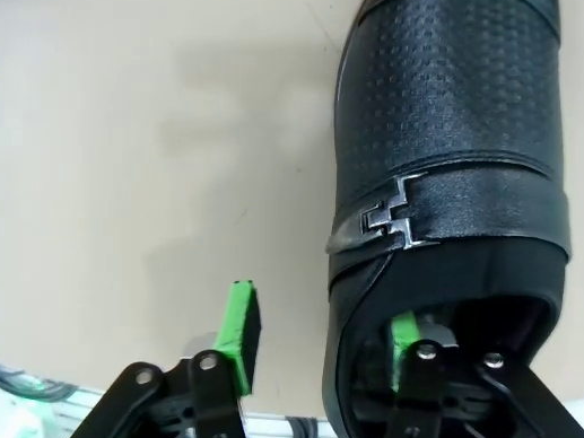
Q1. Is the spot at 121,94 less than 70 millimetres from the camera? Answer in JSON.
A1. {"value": false}

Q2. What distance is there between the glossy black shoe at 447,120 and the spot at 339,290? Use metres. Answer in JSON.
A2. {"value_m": 0.066}

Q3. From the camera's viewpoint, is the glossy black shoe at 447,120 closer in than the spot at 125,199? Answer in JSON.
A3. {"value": true}

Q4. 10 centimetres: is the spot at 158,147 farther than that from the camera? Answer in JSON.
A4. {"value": true}

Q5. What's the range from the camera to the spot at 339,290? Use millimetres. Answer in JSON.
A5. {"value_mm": 133}

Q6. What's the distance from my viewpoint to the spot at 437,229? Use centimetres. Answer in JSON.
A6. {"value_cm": 11.2}

